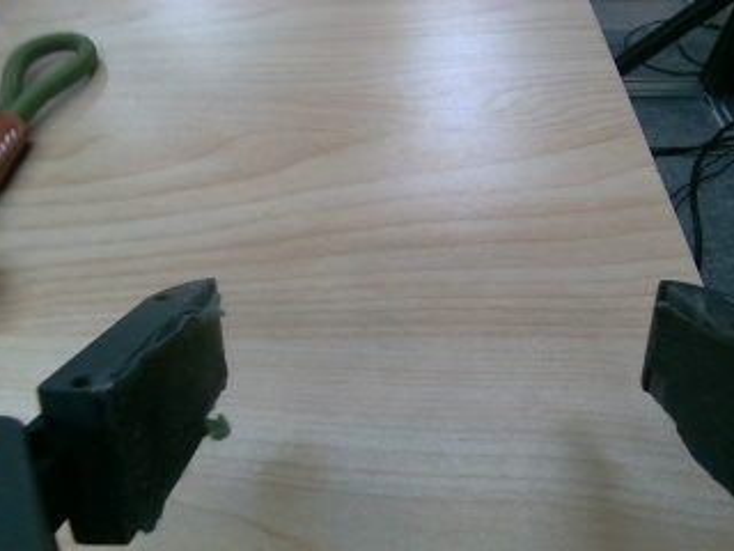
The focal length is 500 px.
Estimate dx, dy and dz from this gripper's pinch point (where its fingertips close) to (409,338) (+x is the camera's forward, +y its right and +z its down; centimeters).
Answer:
(1.9, -0.4, 1.0)

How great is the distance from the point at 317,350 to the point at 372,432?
26mm

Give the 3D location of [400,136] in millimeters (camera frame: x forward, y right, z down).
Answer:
(181, 12, -50)

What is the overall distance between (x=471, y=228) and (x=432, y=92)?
0.237 ft

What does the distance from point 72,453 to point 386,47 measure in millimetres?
202

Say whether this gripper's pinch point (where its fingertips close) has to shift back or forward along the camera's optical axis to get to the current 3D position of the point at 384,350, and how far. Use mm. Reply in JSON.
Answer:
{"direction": "forward", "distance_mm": 18}

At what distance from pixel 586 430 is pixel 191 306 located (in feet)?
0.297

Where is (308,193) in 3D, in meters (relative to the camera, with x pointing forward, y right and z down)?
(0.166, -0.019, -0.027)

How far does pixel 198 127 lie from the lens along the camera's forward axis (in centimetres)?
19.2

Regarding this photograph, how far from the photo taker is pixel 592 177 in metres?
0.161

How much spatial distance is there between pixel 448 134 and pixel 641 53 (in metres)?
1.317

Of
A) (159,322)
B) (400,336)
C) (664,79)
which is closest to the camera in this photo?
(159,322)

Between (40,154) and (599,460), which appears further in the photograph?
(40,154)

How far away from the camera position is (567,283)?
5.41 inches

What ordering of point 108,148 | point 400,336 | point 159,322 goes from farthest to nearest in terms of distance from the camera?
point 108,148, point 400,336, point 159,322

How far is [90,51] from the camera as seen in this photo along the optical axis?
217 millimetres

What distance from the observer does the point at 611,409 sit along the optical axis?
4.54 inches

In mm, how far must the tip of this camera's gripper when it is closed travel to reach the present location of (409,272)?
33

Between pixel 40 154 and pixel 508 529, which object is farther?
pixel 40 154

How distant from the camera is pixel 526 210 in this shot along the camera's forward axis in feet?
0.508

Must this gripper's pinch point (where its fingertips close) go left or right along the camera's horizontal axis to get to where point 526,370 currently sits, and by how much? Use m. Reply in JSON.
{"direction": "right", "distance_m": 0.025}

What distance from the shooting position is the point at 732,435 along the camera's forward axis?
6.9 centimetres

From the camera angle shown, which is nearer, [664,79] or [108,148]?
[108,148]

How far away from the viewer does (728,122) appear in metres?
1.147

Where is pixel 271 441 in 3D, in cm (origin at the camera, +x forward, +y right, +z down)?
(11.8, -2.2, 3.9)

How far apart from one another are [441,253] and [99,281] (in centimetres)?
10.1

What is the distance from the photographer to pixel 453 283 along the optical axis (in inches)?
5.53
